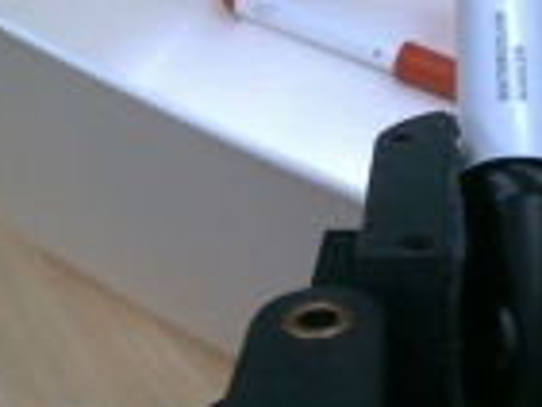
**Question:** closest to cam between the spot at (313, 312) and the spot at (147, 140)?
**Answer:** the spot at (313, 312)

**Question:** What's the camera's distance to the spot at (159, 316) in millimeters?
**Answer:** 313 millimetres

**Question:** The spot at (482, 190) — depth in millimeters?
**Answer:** 97 millimetres

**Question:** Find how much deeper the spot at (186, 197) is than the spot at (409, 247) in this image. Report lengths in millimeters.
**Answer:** 123 millimetres

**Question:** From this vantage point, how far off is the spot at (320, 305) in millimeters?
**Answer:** 73 millimetres

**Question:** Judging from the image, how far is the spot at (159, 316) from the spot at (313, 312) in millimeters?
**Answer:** 246 millimetres

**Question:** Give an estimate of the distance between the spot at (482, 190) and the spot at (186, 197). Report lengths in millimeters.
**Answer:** 111 millimetres

